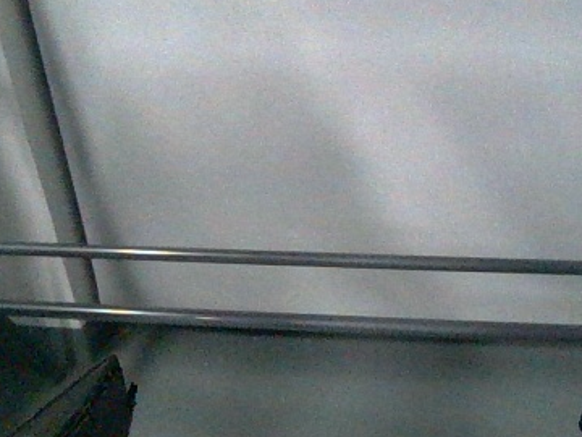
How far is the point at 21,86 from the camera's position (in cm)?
129.5

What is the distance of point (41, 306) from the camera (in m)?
0.961

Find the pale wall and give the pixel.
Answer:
(341, 36)

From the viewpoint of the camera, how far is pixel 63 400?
0.086 m

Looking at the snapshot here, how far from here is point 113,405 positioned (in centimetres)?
9.5

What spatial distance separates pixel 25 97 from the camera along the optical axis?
4.301ft

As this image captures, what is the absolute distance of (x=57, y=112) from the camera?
1393mm

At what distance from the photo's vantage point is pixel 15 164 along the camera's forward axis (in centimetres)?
136.6
